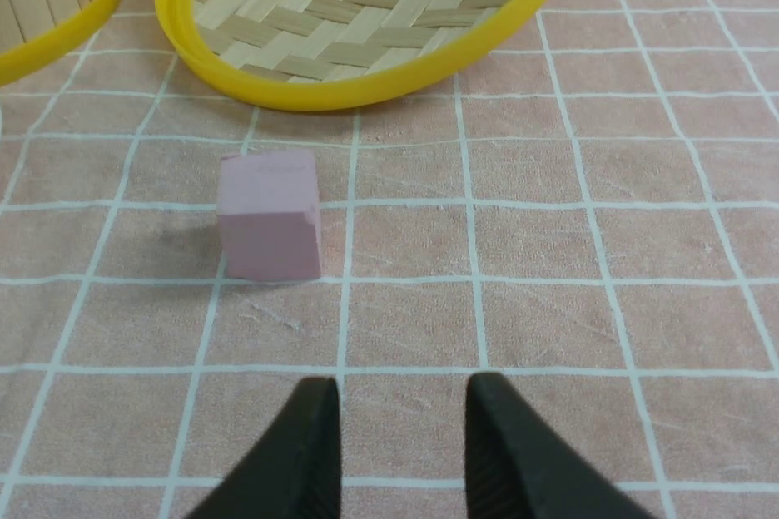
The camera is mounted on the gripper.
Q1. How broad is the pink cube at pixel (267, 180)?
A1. 1.4 in.

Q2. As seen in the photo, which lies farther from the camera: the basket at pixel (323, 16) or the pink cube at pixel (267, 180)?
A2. The basket.

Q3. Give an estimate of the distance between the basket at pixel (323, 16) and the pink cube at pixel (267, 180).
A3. 6.4 in.

